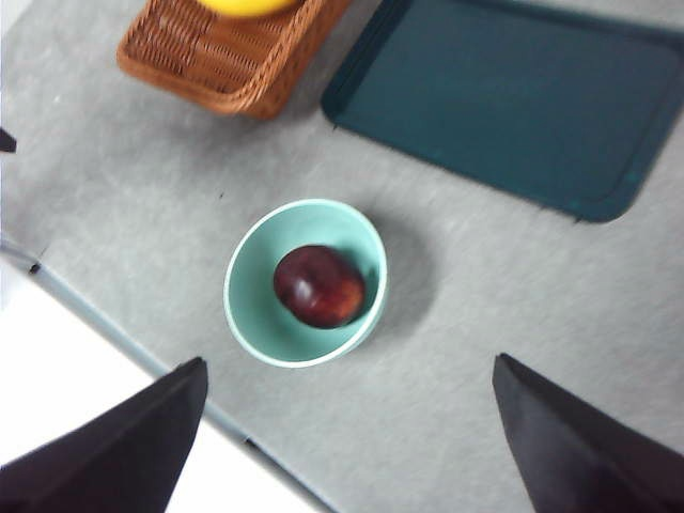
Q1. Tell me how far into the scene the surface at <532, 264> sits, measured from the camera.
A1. 33.6 centimeters

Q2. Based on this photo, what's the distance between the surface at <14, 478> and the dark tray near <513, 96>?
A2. 38.8 centimeters

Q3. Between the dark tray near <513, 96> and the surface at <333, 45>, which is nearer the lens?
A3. The dark tray near <513, 96>

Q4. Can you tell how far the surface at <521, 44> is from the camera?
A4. 39.2 centimeters

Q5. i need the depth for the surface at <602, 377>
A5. 30.0 centimeters

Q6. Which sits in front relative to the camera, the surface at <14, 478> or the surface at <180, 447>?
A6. The surface at <14, 478>

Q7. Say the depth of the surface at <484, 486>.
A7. 30.1 centimeters

